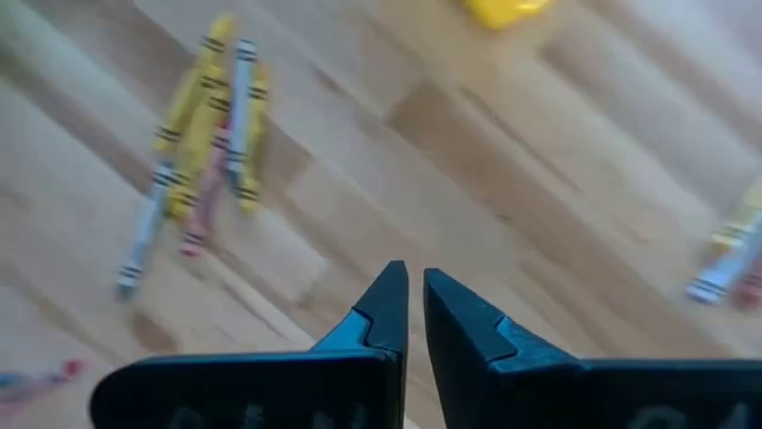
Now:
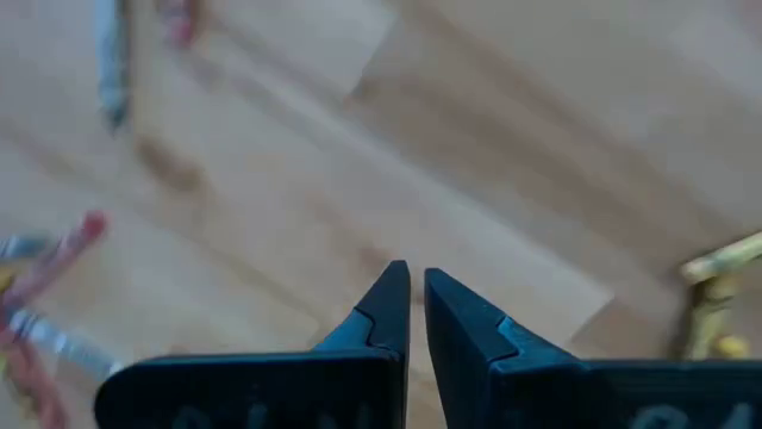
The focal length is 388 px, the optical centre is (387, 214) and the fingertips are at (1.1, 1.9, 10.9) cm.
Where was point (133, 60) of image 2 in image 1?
[153, 260]
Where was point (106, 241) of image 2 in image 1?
[78, 383]
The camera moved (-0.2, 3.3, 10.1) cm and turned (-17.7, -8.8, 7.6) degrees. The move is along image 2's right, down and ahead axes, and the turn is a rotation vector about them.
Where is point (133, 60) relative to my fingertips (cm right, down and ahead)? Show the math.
Match in image 1: (153, 260)
Lens distortion: small
Without the rotation = (153, 260) rotated by (17.7, 8.8, -7.6) degrees = (228, 165)
Disparity in y = 165 − 60 = 105 px
Pixels from centre = 165 − 214 = -49 px
Depth = (focal length × move down − pixels from centre × move ahead) / disparity = (388 × 3.3 − (-49) × 10.1) / 105 = (1280.4 − (-494.9)) / 105 = 1775.3 / 105 = 16.9 cm
Right of the camera ≈ -11.2 cm
Down from the camera ≈ -6.9 cm
From the fingertips = (right, down, depth) − fingertips = (-11.2, -6.9, 16.9) − (1.1, 1.9, 10.9) = (-12.3, -8.8, 6.0) cm
Between the fingers? no
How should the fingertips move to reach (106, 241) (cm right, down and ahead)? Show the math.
Match in image 1: (78, 383)
Lens distortion: small
Without the rotation = (78, 383) rotated by (17.7, 8.8, -7.6) degrees = (199, 273)
Disparity in x = 199 − 106 = 93 px
Pixels from centre = 199 − 387 = -188 px
Depth = (focal length × move right − pixels from centre × move ahead) / disparity = (388 × (-0.2) − (-188) × 10.1) / 93 = (-77.6 − (-1898.8)) / 93 = 1821.2 / 93 = 19.6 cm
Right of the camera ≈ -14.4 cm
Down from the camera ≈ 1.4 cm
From the fingertips = (right, down, depth) − fingertips = (-14.4, 1.4, 19.6) − (1.1, 1.9, 10.9) = (-15.5, -0.5, 8.7) cm
Between the fingers? no
